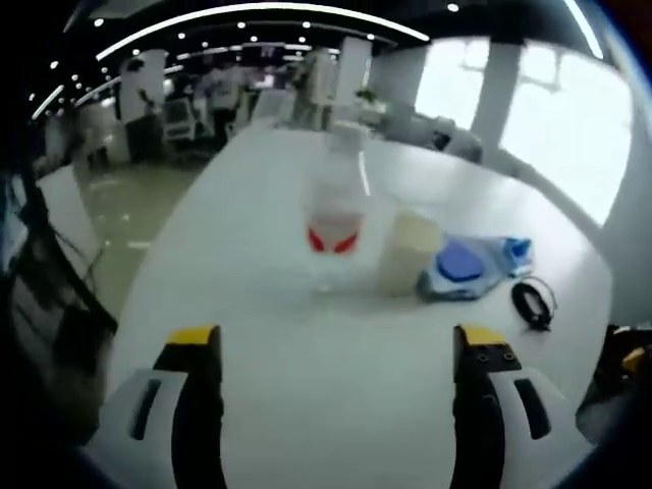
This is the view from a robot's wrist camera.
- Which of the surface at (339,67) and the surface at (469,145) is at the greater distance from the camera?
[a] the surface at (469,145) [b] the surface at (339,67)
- [b]
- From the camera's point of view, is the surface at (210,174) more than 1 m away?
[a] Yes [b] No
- [b]
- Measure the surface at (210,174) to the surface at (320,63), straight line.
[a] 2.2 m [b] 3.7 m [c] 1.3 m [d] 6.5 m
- [a]
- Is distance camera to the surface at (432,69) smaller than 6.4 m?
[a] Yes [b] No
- [a]
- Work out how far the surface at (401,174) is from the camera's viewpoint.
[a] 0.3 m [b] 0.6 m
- [b]
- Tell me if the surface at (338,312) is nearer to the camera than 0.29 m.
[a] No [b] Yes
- [b]
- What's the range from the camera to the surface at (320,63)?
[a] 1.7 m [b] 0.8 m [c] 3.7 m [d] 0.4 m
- [a]
